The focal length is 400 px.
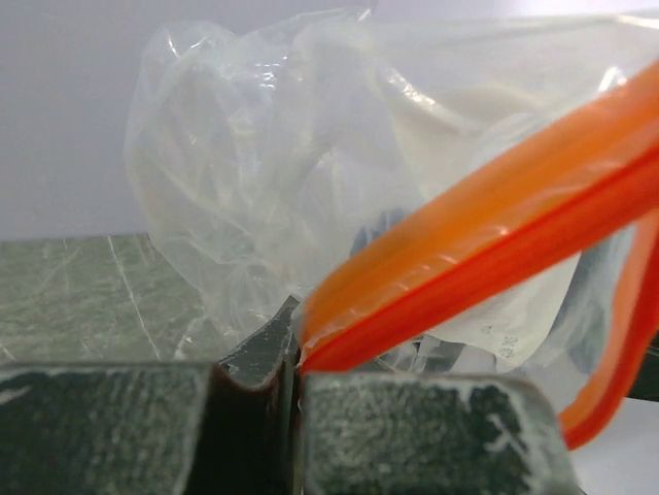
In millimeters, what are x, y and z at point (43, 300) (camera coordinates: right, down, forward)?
(-346, 61, 485)

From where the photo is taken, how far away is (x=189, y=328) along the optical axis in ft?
1.84

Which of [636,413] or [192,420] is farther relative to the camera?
[636,413]

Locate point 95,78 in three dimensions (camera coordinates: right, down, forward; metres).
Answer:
(-0.294, -0.215, 0.502)

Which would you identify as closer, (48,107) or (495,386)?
(495,386)

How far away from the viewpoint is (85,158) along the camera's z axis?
1.821 ft

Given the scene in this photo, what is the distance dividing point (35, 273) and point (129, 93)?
268 mm

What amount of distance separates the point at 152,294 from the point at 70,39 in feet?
1.10

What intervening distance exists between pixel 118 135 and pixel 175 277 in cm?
22.7

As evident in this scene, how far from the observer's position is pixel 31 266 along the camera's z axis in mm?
524

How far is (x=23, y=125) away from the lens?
0.48 m

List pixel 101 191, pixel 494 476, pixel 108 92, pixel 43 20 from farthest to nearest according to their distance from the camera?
pixel 101 191 > pixel 108 92 > pixel 43 20 > pixel 494 476

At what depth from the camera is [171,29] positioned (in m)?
0.53

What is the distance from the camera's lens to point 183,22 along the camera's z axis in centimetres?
53.6

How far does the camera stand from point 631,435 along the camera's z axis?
611 millimetres

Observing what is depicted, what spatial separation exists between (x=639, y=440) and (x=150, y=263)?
807 mm

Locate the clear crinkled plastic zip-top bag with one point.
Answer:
(257, 155)

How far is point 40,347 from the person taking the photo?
43.0 cm
